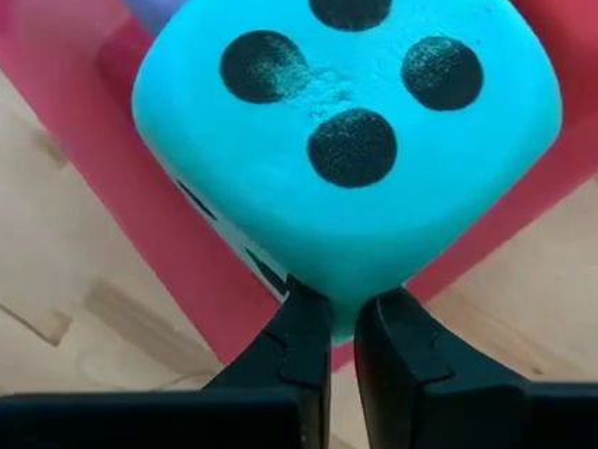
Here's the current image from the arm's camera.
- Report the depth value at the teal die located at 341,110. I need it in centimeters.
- 9.2 cm
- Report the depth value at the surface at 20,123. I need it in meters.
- 0.226 m
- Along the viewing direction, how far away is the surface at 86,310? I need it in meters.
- 0.226 m
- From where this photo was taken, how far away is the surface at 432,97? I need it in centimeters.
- 9.2 cm
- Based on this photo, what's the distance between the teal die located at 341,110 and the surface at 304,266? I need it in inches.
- 1.3 in
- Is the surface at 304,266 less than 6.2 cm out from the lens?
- No
